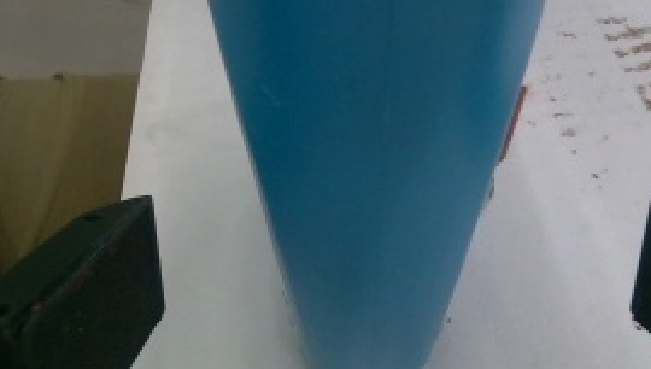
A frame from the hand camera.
[request] Between the surface at (538, 223) and the surface at (254, 259), what's the distance? A rough figure will do. Don't use digits.
[reply] eleven centimetres
[request] How far off is the surface at (317, 232) from whoever took this picture? A rough figure will do. Don't use digits.
[reply] nine centimetres
[request] Tell me the distance from the camera to the surface at (553, 218). A rough figure will do. Don't use digits.
[reply] nineteen centimetres
[request] Given the surface at (254, 259) and the surface at (476, 114), return the one farther from the camera.
[reply] the surface at (254, 259)
